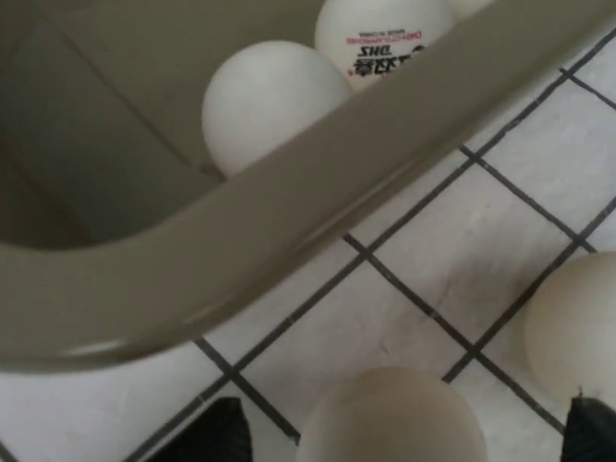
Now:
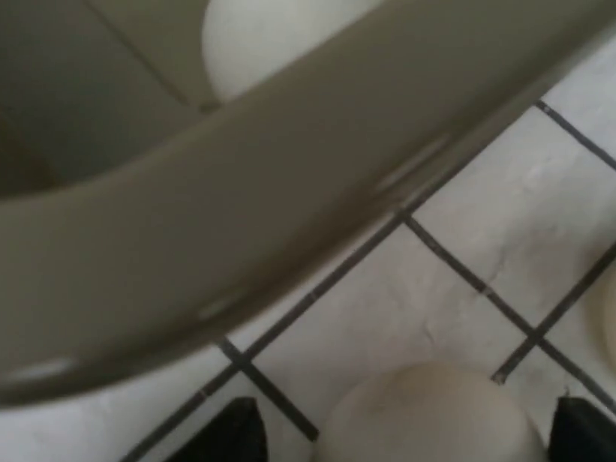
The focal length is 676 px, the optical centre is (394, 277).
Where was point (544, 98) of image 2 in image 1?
[484, 157]
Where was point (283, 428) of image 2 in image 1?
[268, 427]
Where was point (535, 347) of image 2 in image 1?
[473, 359]
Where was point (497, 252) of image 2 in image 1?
[443, 283]
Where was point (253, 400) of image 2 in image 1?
[237, 399]
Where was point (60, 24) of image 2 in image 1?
[86, 100]
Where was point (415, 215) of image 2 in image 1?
[375, 253]
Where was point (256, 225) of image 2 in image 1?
[233, 262]
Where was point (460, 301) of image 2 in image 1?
[412, 323]
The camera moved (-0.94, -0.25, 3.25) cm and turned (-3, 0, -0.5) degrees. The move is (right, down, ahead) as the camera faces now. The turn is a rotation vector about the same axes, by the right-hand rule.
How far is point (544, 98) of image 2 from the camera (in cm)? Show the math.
Match in image 1: (484, 157)
Lens distortion: small
Corrected for the turn = (484, 157) rotated by (3, 0, 0.5) degrees = (486, 121)
Disparity in x = 486 − 544 = -58 px
Pixels from centre = 486 − 394 = 92 px
Depth = (focal length × move right − pixels from centre × move ahead) / disparity = (676 × (-0.94) − 92 × 3.25) / (-58) = (-635.44 − 299) / (-58) = -934.44 / (-58) = 16.1 cm
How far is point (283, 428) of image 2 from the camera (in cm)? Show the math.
Match in image 1: (268, 427)
Lens distortion: small
Corrected for the turn = (268, 427) rotated by (3, 0, 0.5) degrees = (268, 389)
Disparity in y = 389 − 428 = -39 px
Pixels from centre = 389 − 277 = 112 px
Depth = (focal length × move down − pixels from centre × move ahead) / disparity = (676 × (-0.25) − 112 × 3.25) / (-39) = (-169 − 364) / (-39) = -533 / (-39) = 13.7 cm
